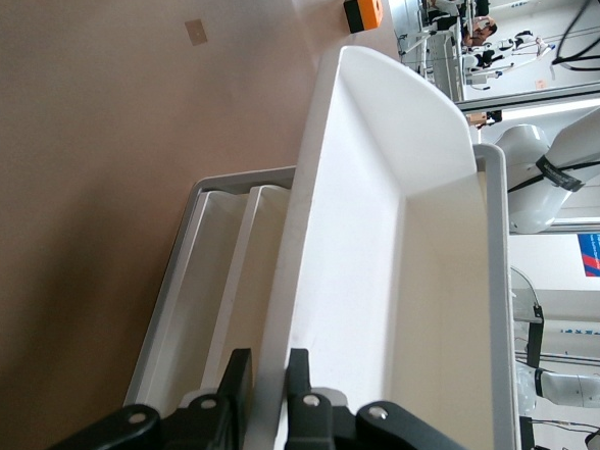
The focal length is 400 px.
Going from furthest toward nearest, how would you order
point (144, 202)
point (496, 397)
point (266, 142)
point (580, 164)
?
point (580, 164) → point (266, 142) → point (144, 202) → point (496, 397)

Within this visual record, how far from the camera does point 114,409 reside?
0.32 metres

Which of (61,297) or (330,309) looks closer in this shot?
(330,309)

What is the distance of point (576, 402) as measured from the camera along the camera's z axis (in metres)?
1.45

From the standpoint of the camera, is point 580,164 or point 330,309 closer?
point 330,309

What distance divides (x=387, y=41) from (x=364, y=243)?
1129 mm

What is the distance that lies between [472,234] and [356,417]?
0.763ft

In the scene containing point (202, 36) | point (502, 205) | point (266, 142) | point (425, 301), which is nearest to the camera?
point (502, 205)

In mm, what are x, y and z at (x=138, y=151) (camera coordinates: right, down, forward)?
(-145, -66, 350)

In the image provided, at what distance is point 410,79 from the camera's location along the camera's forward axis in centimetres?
24.3

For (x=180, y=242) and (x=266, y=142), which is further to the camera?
(x=266, y=142)

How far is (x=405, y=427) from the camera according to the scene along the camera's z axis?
10.4cm

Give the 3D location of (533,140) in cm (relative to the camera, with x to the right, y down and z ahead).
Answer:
(48.4, -17.6, 82.2)

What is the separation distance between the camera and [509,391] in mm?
214

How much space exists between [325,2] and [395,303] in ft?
2.27

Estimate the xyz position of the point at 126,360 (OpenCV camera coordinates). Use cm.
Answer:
(-14.6, 11.4, 32.9)

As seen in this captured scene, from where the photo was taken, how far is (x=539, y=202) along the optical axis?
793mm

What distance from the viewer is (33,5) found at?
272 mm

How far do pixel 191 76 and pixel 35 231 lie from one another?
9.11 inches

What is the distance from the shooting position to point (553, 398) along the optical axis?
58.12 inches

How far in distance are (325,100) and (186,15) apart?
0.30 metres

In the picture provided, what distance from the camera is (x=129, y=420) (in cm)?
10.7

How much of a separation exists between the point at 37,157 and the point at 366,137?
0.23 meters
